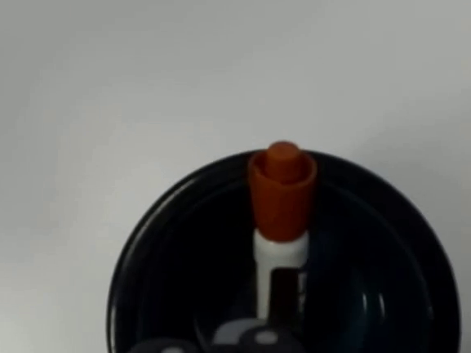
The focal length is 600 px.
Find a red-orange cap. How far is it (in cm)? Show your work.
Location: (283, 169)
Edge pixels: (282, 141), (282, 241)
Size in the image = 241 - 141 = 100 px
Physical size ≈ 2.9 cm
Distance from the camera = focal length · physical size / size in the image = 600 · 2.9 / 100 = 17.4 cm
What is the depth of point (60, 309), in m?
0.26
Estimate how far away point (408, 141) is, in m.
0.28
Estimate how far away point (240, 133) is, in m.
0.27
